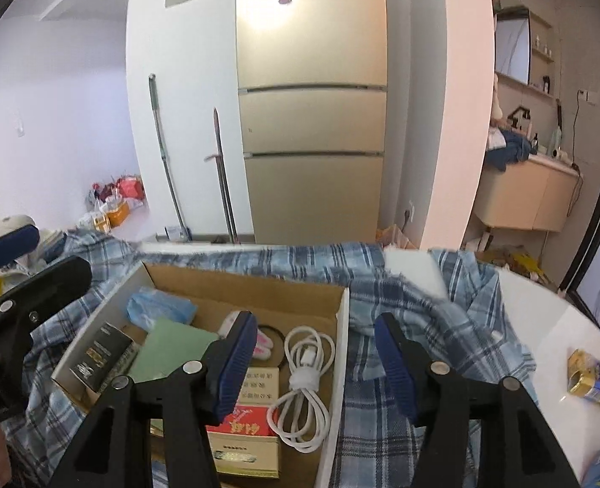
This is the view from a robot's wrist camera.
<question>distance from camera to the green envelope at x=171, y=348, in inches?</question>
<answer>Around 7.4 inches.</answer>
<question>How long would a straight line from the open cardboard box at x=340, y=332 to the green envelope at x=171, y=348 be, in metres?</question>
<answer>Around 0.145 metres.</answer>
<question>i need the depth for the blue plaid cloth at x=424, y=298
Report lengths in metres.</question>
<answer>Around 0.210 metres.</answer>
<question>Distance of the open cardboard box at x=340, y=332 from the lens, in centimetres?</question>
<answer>Around 20.5 centimetres.</answer>
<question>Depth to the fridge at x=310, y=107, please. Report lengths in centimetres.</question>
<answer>Around 81.3 centimetres.</answer>
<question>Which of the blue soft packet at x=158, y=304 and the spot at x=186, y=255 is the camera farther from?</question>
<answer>The spot at x=186, y=255.</answer>
